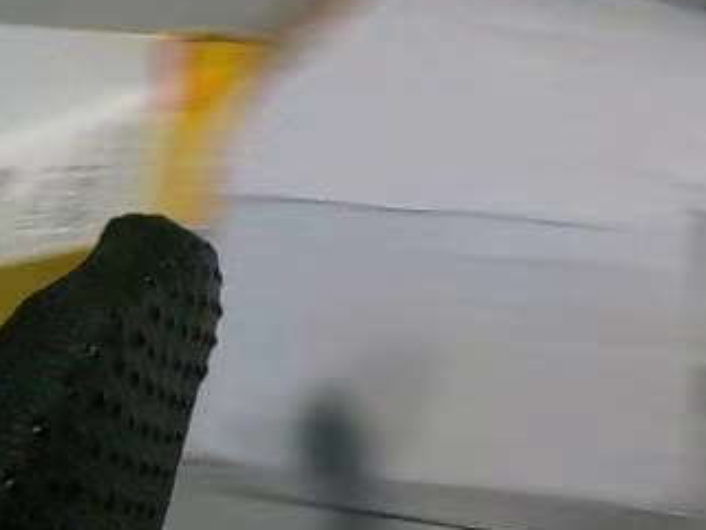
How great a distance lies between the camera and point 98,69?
23.1cm

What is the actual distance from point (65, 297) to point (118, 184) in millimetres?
147

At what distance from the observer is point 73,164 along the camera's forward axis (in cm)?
22.9

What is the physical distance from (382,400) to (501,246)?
3.3cm

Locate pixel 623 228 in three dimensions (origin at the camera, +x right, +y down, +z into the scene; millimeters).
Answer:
(45, -6, 146)

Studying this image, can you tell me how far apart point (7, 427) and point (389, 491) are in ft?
0.394

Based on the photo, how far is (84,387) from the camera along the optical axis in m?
0.072

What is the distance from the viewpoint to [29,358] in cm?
7.2

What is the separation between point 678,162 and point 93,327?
0.381ft

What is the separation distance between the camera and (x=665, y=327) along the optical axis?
0.485 ft

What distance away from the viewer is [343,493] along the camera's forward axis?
0.586 ft

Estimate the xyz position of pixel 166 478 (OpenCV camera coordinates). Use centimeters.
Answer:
(-1.7, 2.0, 8.9)

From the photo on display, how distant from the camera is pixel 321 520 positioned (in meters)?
0.174

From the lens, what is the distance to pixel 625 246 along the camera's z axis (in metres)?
0.146

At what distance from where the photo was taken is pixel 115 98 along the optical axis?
0.234 m

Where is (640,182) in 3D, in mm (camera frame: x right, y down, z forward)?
(50, -14, 152)
